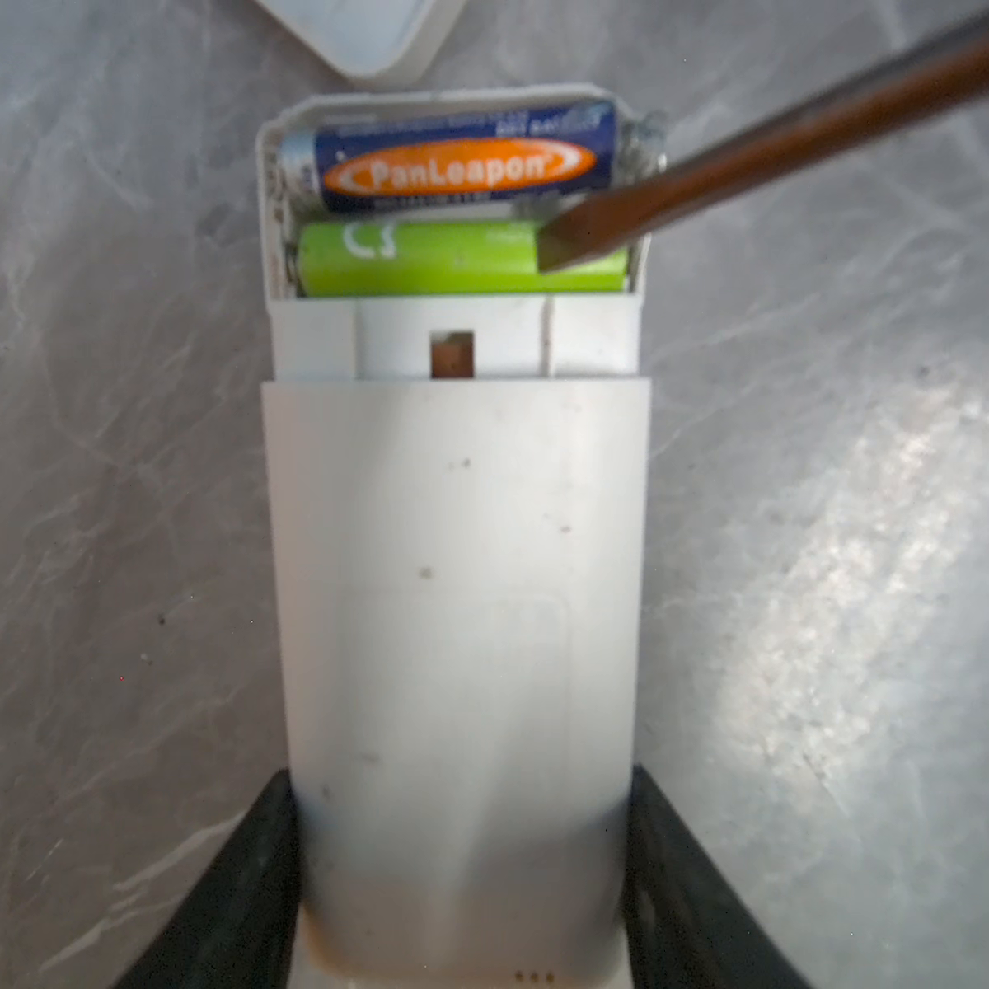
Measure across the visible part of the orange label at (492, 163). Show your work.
Actual span ≈ 3.4 cm
Edge pixels: (328, 171), (596, 159)
Span in the image = √((596 - 328)² + (171 - 159)²) = 268 px
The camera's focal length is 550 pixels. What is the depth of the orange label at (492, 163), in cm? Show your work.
Distance = focal length × actual span / span in the image = 550 × 3.4 / 268 = 7.0 cm
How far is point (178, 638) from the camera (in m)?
0.115
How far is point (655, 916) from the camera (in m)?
0.078
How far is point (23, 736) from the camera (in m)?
0.131
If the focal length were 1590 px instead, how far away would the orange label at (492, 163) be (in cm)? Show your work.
Distance = focal length × actual span / span in the image = 1590 × 3.4 / 268 = 20.2 cm
